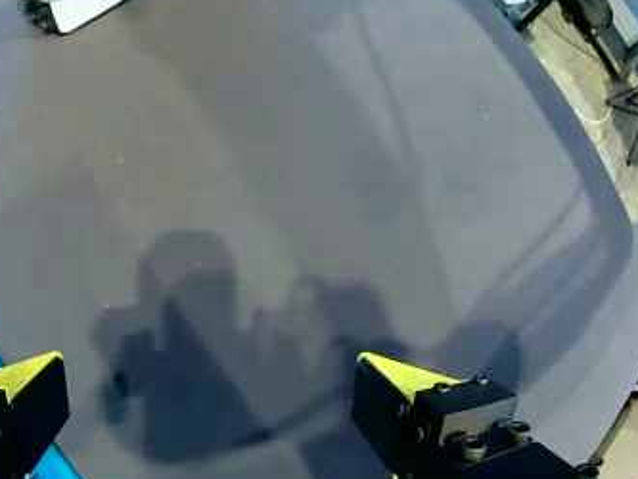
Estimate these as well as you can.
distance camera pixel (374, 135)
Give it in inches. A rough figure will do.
13 inches
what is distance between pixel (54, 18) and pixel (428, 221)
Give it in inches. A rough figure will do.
15 inches
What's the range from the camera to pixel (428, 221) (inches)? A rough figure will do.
13 inches
